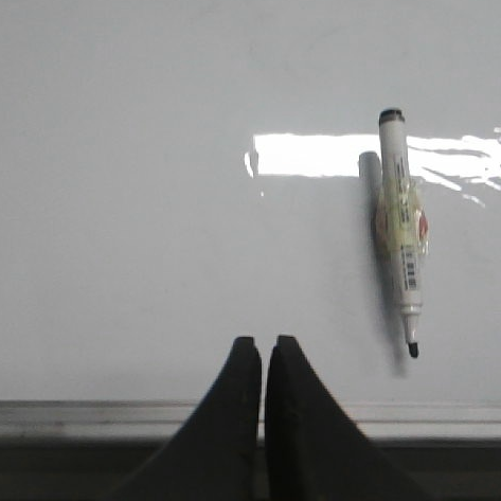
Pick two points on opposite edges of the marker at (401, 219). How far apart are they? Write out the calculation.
Physical span ≈ 12.0 cm
Endpoints: (401, 112), (401, 319)
Apparent span = 319 - 112 = 207 px
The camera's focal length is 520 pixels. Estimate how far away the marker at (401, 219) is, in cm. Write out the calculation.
Depth = focal length · physical span / apparent span = 520 · 12.0 / 207 = 30.1 cm
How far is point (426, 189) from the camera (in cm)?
32.4
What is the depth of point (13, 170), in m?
0.303
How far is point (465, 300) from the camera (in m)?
0.303
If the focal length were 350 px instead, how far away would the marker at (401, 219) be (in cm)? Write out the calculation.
Depth = focal length · physical span / apparent span = 350 · 12.0 / 207 = 20.3 cm
